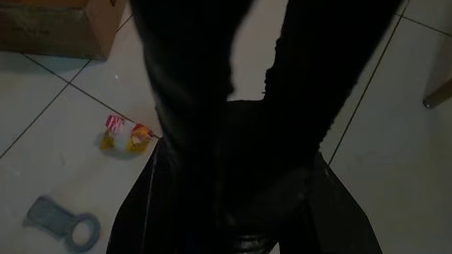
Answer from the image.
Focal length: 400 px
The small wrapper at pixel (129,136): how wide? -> Approx. 0.057 metres
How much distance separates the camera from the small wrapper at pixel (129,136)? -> Approx. 0.772 metres
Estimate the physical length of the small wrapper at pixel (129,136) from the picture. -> Approx. 0.087 metres
